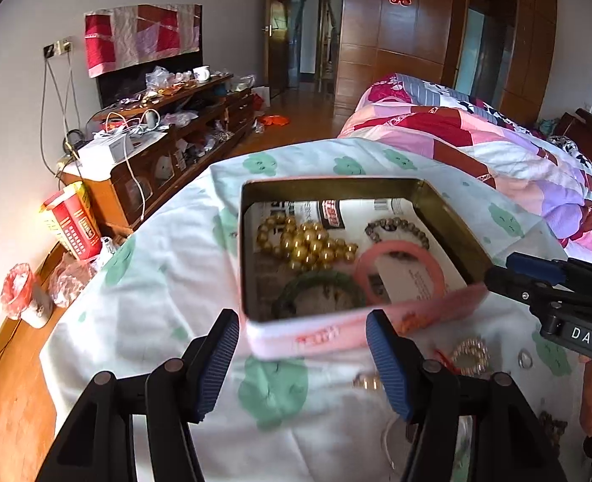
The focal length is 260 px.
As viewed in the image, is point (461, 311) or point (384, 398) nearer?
point (384, 398)

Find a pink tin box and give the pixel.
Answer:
[299, 338]

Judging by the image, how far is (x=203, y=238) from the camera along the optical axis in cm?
23.3

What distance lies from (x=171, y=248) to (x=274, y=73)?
337.8cm

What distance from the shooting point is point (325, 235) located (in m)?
0.215

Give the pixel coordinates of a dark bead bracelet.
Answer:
[398, 226]

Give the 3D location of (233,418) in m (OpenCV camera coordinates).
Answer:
(-0.038, 0.106, 0.126)

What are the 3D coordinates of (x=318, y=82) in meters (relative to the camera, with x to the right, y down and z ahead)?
(0.373, -2.716, 3.853)

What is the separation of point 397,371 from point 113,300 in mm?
207

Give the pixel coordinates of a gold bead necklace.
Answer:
(305, 243)

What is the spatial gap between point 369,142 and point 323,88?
398.0cm

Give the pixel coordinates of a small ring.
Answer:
[524, 359]

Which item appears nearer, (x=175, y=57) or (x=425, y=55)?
(x=175, y=57)

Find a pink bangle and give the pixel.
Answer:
[400, 270]

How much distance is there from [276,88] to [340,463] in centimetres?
364.5

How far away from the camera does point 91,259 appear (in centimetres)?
90.7

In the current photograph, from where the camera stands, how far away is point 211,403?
7.1 cm

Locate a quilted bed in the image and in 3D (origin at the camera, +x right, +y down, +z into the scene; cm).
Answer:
[488, 145], at (58.0, -29.2, 58.5)

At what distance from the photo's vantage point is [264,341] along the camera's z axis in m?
0.140

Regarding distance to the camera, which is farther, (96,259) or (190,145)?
(190,145)

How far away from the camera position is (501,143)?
1.861 ft

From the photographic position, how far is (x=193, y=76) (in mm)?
1176

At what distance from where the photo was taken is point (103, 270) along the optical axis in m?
0.195
